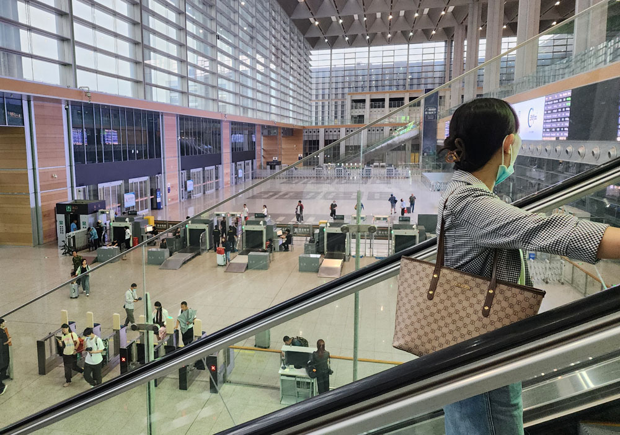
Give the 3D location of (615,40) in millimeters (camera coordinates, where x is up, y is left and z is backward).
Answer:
(893, -1538, -2250)

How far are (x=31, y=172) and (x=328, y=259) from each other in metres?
16.1

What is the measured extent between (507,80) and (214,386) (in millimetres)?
2616

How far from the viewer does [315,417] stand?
98 cm

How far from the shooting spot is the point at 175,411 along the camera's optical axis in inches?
116

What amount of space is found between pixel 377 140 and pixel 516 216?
202 cm

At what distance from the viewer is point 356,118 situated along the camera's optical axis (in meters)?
51.3

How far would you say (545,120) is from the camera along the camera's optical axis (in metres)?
2.27

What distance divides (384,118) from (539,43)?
0.99 metres

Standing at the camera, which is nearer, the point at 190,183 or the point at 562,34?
the point at 562,34

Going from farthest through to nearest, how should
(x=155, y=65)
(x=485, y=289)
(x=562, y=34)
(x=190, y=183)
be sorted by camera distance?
(x=190, y=183) → (x=155, y=65) → (x=562, y=34) → (x=485, y=289)

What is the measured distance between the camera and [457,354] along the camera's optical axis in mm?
834

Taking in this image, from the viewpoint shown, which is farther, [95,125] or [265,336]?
[95,125]

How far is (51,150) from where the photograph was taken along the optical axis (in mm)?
16750

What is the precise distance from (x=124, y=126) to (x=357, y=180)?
20626 mm

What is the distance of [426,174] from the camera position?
3170 mm

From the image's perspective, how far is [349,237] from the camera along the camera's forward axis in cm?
313

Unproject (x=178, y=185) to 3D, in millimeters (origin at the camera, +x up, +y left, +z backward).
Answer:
(1938, 7882, -26859)

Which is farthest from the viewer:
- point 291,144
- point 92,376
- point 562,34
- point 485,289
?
point 291,144

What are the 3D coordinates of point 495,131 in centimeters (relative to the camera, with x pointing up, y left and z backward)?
(24, -52, -125)

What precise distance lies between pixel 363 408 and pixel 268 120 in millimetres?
42442

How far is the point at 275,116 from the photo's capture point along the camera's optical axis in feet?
147

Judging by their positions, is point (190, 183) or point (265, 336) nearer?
point (265, 336)
